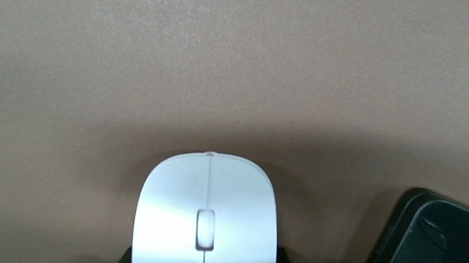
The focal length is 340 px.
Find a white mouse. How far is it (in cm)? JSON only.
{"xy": [203, 255], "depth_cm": 12.5}
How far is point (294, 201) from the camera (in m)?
0.149
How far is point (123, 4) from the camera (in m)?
0.134
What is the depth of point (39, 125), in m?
0.144
